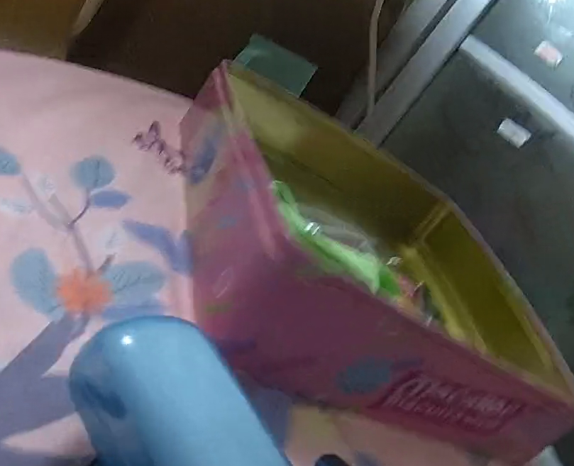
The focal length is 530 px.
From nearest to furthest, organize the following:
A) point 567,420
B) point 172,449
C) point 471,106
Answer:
point 172,449
point 567,420
point 471,106

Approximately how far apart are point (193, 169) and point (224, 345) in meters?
0.164

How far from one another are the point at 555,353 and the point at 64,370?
0.378 metres

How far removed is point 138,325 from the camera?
0.454ft

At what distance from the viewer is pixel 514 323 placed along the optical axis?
0.444 meters

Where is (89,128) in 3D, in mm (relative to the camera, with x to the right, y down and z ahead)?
(-133, -77, 346)

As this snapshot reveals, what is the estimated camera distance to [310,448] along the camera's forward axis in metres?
0.225

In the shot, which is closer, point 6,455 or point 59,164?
point 6,455

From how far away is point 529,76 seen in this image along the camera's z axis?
0.594 m

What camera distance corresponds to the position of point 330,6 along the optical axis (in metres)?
0.580

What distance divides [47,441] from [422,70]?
0.660 meters

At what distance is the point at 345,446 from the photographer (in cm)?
24.2

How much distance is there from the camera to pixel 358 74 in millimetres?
706

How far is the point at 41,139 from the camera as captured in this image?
0.976 feet

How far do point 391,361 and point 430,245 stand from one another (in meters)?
0.355

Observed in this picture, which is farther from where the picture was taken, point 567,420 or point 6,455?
point 567,420

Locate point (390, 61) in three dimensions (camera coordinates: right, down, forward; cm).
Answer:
(14.6, -24.2, 70.3)

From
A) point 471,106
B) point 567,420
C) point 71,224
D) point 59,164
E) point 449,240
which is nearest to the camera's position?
point 71,224

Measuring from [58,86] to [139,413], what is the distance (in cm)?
33.2

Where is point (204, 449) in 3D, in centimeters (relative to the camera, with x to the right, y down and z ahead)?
(-1.9, 5.2, 11.9)

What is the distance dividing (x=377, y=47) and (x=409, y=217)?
0.896ft

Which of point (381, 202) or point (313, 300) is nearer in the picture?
point (313, 300)

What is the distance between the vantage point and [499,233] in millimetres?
605
